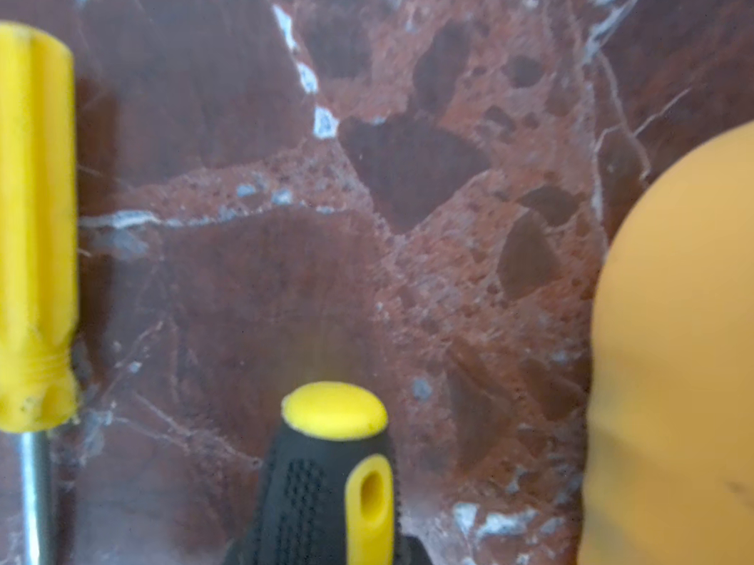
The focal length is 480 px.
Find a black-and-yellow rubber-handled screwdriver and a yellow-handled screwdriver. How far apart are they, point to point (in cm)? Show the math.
Black-and-yellow rubber-handled screwdriver: at (324, 523), depth ≈ 7.6 cm
Yellow-handled screwdriver: at (20, 65), depth ≈ 8.1 cm
Difference across the image ≈ 8.7 cm
Depth difference = 8.1 - 7.6 = 0.5 cm
Total distance = sqrt(difference across the image^2 + depth difference^2) = sqrt(8.7^2 + 0.5^2) = 8.7 cm
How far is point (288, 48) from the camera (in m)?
0.10
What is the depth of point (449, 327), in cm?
10.9
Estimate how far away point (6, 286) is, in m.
0.09
